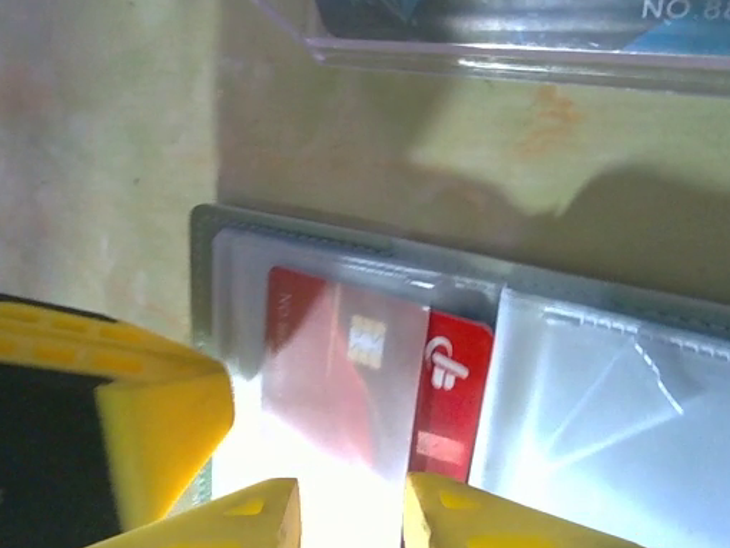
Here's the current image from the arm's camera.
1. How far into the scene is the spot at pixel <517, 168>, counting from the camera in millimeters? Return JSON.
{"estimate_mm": 103}
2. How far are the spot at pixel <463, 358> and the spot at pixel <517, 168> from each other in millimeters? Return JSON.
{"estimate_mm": 38}
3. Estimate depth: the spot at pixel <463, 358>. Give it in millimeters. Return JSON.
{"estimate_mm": 111}
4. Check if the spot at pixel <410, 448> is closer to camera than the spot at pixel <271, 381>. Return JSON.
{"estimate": true}
